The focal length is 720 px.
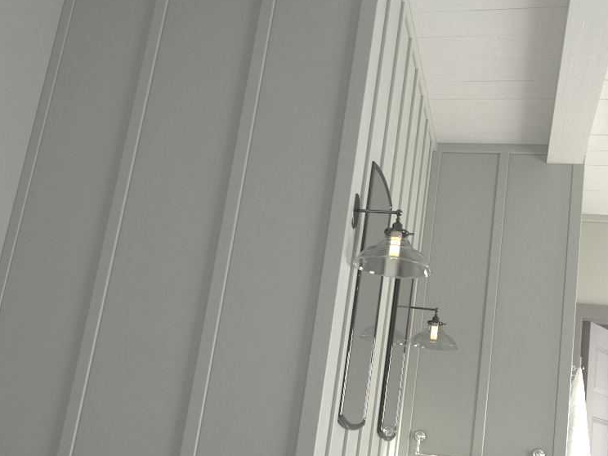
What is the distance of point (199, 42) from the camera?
247 cm

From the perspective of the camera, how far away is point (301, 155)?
2233 mm

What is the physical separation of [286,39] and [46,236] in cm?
103

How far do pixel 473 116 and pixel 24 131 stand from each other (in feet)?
7.13

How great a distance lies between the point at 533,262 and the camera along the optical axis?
3.71 m

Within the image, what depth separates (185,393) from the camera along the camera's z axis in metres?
2.08

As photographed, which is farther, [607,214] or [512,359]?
[607,214]

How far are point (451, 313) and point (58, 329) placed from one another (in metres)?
2.13

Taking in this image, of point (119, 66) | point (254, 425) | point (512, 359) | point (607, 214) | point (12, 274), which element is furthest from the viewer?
point (607, 214)

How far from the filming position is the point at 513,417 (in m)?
3.50

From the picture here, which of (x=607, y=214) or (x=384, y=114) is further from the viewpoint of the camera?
(x=607, y=214)

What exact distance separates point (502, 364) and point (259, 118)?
197cm

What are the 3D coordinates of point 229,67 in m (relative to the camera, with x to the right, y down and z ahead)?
(-0.25, -0.53, 2.41)

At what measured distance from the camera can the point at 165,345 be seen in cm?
215

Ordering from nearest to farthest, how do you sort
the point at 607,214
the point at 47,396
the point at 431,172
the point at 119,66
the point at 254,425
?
the point at 254,425 < the point at 47,396 < the point at 119,66 < the point at 431,172 < the point at 607,214

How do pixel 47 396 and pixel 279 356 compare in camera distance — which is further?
pixel 47 396

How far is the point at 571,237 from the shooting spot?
3.70 metres

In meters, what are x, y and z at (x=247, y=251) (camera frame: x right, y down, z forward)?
(-0.17, 0.07, 2.18)

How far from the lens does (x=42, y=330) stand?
89.5 inches

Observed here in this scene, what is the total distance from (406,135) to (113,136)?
1.28m

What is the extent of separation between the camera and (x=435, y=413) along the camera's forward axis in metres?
3.59

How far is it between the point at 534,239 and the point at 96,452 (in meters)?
2.50

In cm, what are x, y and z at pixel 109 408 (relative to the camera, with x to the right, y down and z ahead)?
(-59, 55, 213)
